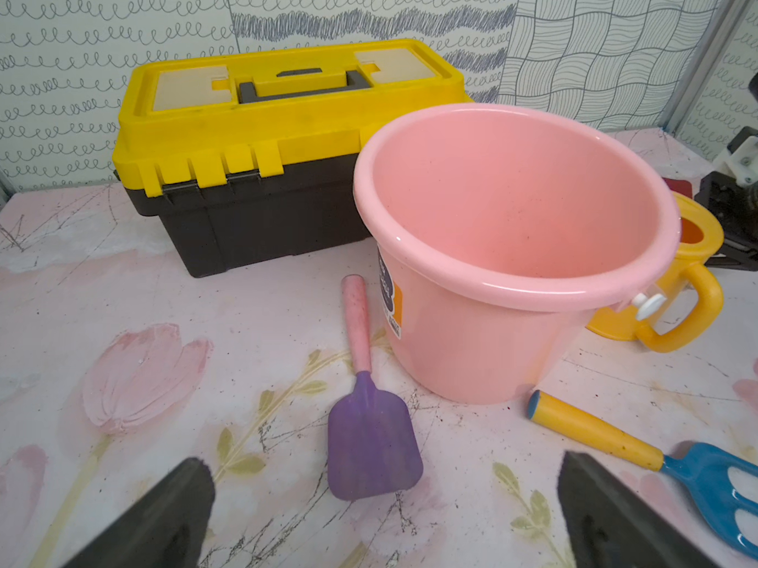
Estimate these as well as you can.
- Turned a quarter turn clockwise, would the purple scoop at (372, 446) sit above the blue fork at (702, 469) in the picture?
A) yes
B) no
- A
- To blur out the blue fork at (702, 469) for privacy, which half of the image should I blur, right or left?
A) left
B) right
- B
